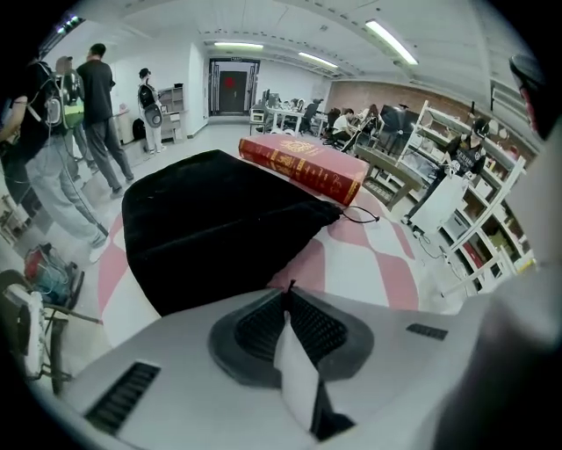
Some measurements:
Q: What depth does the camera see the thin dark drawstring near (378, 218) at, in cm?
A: I'd estimate 19.8 cm.
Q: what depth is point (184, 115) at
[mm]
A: The depth is 2077 mm.
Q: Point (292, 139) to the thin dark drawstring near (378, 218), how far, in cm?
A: About 28.9 cm apart.
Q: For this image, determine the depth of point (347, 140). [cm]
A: Somewhere near 303.5 cm.
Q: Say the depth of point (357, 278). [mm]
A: That's 128 mm.
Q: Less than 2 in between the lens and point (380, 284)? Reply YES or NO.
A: NO
